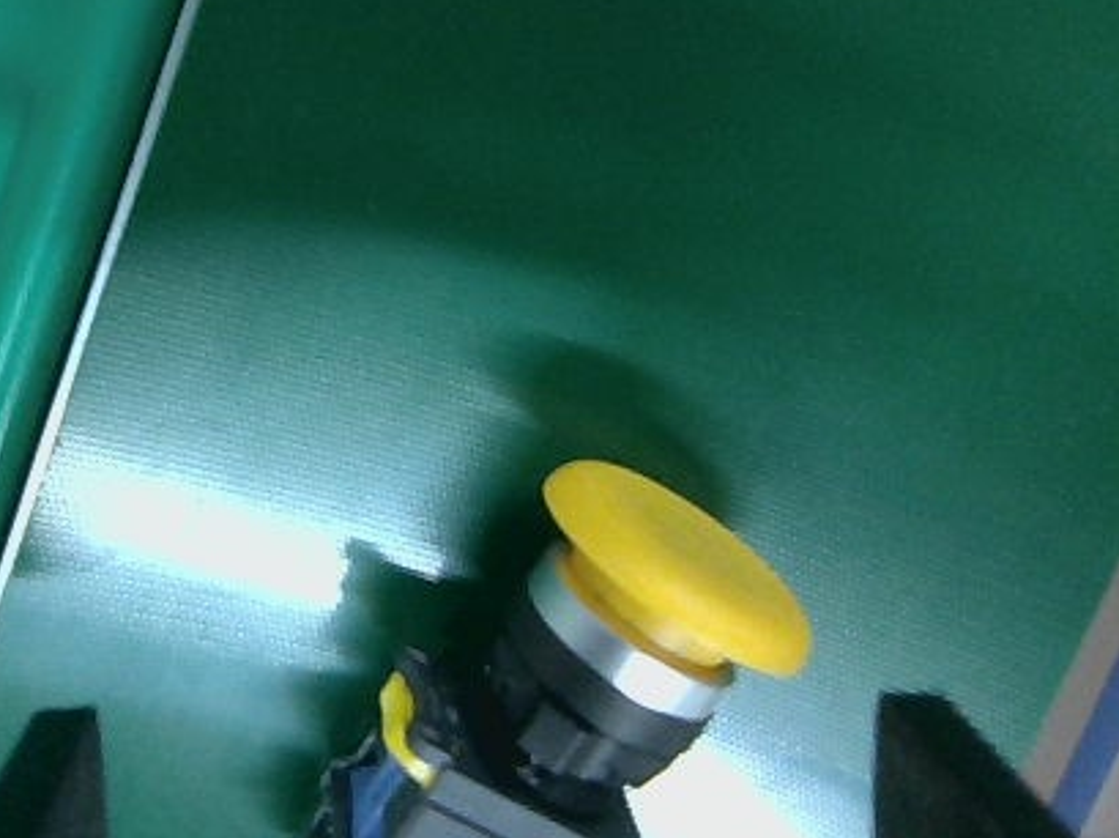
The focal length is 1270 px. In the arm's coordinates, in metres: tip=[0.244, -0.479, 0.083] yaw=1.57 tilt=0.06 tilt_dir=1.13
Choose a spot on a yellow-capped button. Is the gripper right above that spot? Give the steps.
Yellow-capped button: pixel (682, 587)
Spot straight below the gripper: (469, 689)
Offset right in the image ≈ 0.024 m
Offset up in the image ≈ 0.019 m
Image right, in the arm's axes = (cos(yaw), sin(yaw)) = (cos(1.57), sin(1.57)) = (0.001, 1.000)
Image up, in the arm's axes = (-sin(yaw), cos(yaw)) = (-1.000, 0.001)
Move = offset right × image right + offset up × image up = 0.024 × (0.001, 1.000) + 0.019 × (-1.000, 0.001) = (-0.019, 0.024) m
Target = tip + move = (0.244, -0.479) + (-0.019, 0.024) = (0.225, -0.455) m
Distance to move = √((-0.019)² + 0.024²) = 0.031 m
Lined up (within 0.02 m)? 0.031 ≥ 0.02, so no
